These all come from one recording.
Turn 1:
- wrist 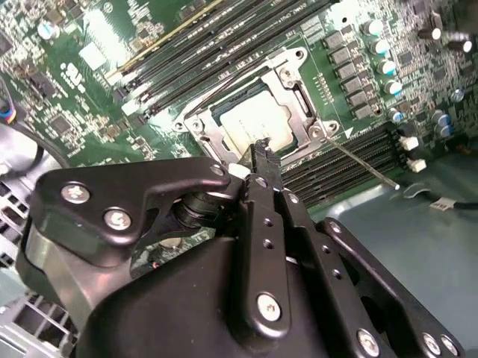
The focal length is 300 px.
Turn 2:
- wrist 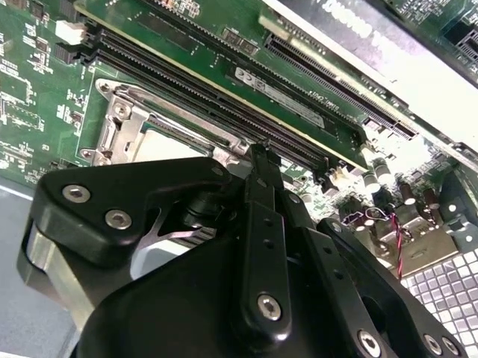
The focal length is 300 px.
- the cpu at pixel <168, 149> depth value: 17 cm
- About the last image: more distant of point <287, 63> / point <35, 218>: Point <287, 63>
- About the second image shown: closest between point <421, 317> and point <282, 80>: Point <421, 317>
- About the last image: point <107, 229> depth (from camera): 7 cm
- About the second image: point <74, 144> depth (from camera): 19 cm
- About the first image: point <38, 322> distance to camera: 22 cm
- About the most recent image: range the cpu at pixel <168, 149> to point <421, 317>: 14 cm
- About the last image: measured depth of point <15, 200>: 21 cm
